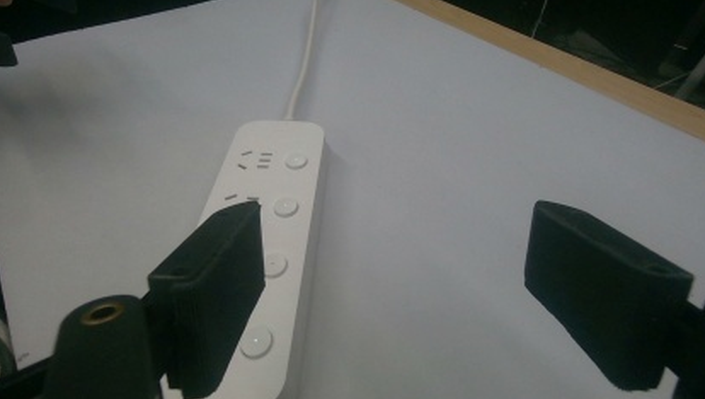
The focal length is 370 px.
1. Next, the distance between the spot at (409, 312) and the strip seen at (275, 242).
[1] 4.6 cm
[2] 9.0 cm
2
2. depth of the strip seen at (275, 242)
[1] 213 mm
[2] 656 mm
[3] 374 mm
1
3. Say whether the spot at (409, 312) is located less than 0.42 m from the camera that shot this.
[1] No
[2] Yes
2
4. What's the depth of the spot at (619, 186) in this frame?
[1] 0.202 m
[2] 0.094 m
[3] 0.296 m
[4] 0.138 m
3
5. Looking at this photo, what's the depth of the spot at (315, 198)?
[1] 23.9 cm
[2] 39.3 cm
1
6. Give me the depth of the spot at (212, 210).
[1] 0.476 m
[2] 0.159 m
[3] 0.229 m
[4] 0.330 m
3
